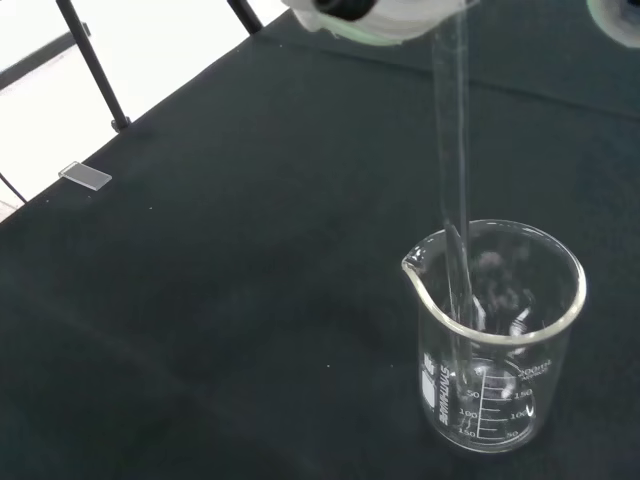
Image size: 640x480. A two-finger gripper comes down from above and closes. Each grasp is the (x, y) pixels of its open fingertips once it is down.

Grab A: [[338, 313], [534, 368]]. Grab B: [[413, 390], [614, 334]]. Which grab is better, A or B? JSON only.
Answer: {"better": "B", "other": "finger_hits_object"}

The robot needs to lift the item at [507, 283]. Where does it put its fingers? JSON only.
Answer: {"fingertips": [[384, 301], [594, 334]]}

